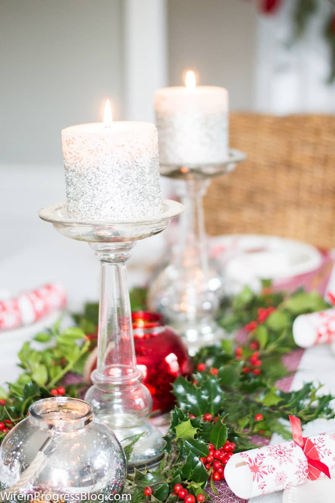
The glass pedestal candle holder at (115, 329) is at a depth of 799 millimeters.
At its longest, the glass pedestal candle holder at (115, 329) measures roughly 217 millimeters.
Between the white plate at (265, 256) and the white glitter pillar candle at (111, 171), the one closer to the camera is the white glitter pillar candle.
